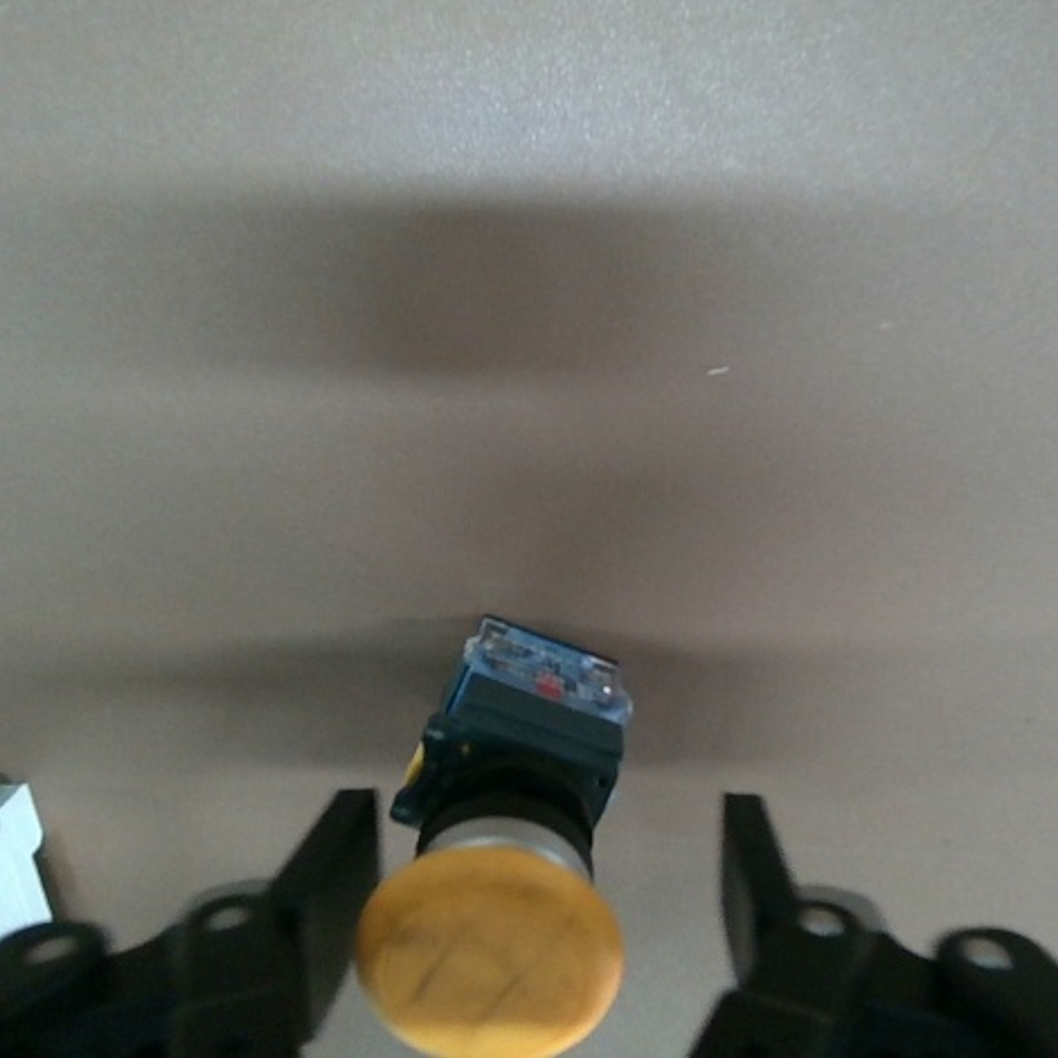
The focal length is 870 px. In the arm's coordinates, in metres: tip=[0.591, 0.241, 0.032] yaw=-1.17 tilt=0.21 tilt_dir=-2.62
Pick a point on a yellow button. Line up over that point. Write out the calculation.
Yellow button: at (491, 957)
Going straight down, the gripper lands at: (556, 838)
Gap right in the image ~ -0.007 m
Gap up in the image ~ 0.014 m, after correcting for the viewing angle (in raw pixels, the point is below the landing spot)
Image right, in the arm's axes = (cos(yaw), sin(yaw)) = (cos(-1.17), sin(-1.17)) = (0.390, -0.921)
Image up, in the arm's axes = (-sin(yaw), cos(yaw)) = (0.921, 0.390)
Move = gap right * image right + gap up * image up = -0.007 * (0.390, -0.921) + 0.014 * (0.921, 0.390) = (0.010, 0.012) m
Goal = tip + move = (0.591, 0.241) + (0.010, 0.012) = (0.601, 0.253) m
Length of the move = sqrt(0.010**2 + 0.012**2) = 0.016 m
Lined up already (within 0.02 m)? 0.016 < 0.02, so yes
